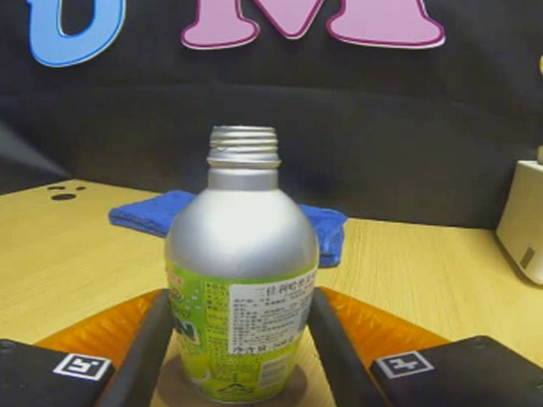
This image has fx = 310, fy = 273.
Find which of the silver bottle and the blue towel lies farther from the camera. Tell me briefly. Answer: It would be the blue towel.
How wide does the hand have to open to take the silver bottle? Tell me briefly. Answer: Roughly 5.8 cm.
